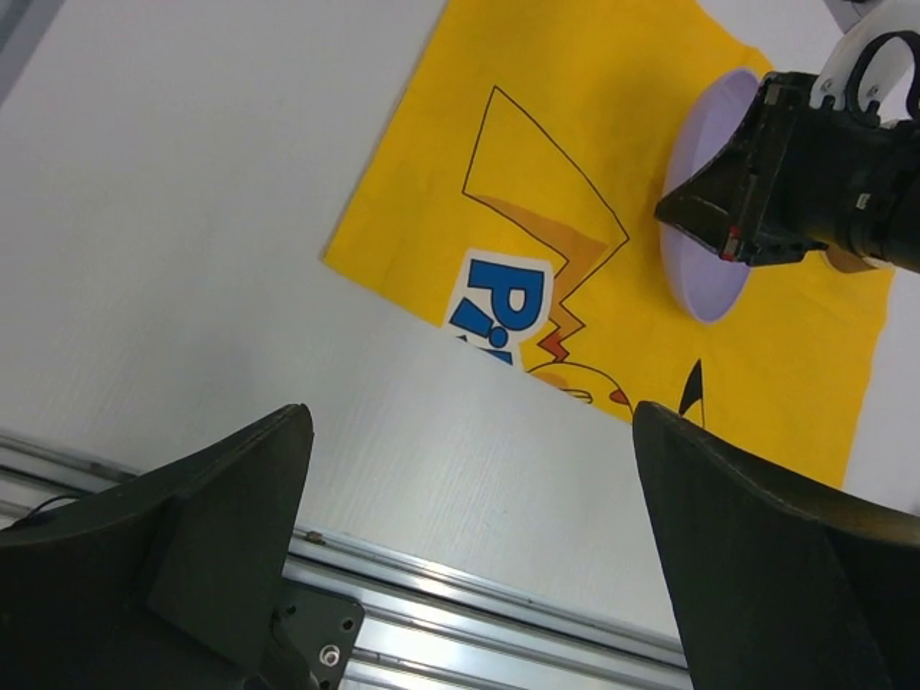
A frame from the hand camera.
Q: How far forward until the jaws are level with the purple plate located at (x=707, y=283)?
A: 27.0 centimetres.
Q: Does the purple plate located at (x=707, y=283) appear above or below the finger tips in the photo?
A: Above.
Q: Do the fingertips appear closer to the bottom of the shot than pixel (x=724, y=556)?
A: No.
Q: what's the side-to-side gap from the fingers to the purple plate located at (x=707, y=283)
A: 20.3 centimetres to the right.
